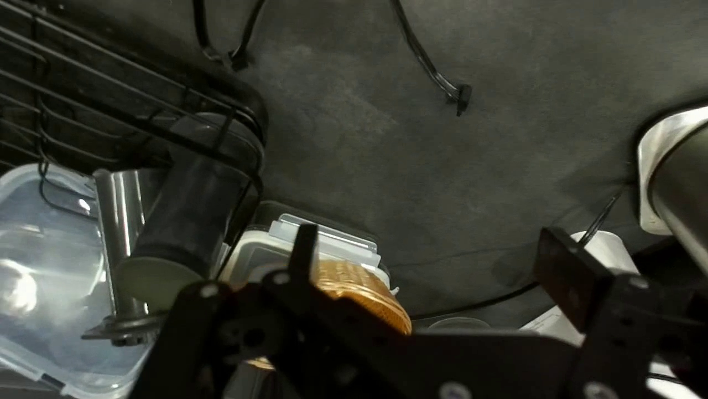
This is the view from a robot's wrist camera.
Camera distance of the desk at pixel (470, 177), in centimetres? Format: JSON

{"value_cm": 43.2}

what depth is the wicker basket at pixel (362, 291) at
[centimetres] Format: JSON

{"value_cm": 37.1}

How far off is the dark cup at pixel (186, 205) from the wicker basket at pixel (362, 291), in centimetres? Format: JSON

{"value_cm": 17.0}

Along the viewing direction, how far away is the spot at (39, 45), in centimetres? Format: JSON

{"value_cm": 32.1}

which one is more distant the spot at (328, 80) or the dark cup at pixel (186, 205)
Format: JSON

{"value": "spot at (328, 80)"}

What's the as-the-crow-flies distance from the spot at (576, 55) to the desk at pixel (470, 177), in centimetres? Format: JSON

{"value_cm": 14.9}

From the camera's viewpoint, is the spot at (344, 136) closer in than the spot at (576, 55)? Format: JSON

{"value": false}

Judging by depth only, is the spot at (342, 168) nearer to the viewer than the spot at (483, 372)? Format: JSON

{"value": false}

